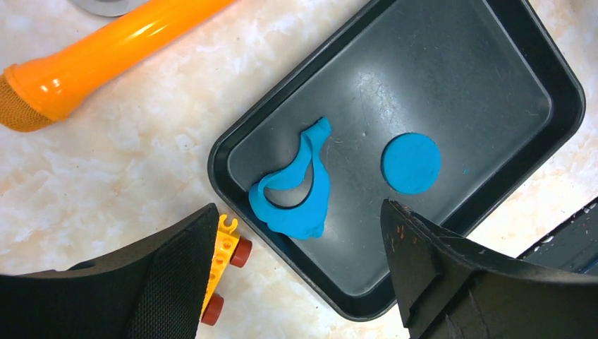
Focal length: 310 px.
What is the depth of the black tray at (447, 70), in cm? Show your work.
Real size ≈ 23.9 cm
Edge pixels: (322, 44), (484, 216)
Size in the image = √((484 - 322)² + (216 - 44)²) = 236 px
Distance from the camera = focal length × real size / size in the image = 310 × 23.9 / 236 = 31.4 cm
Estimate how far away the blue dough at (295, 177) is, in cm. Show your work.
Real size ≈ 6.5 cm
Edge pixels: (264, 177), (329, 178)
Size in the image = √((329 - 264)² + (178 - 177)²) = 65 px
Distance from the camera = focal length × real size / size in the image = 310 × 6.5 / 65 = 31.0 cm
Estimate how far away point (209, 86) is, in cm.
28.3
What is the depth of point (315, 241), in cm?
31.5
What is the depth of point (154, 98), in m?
0.277
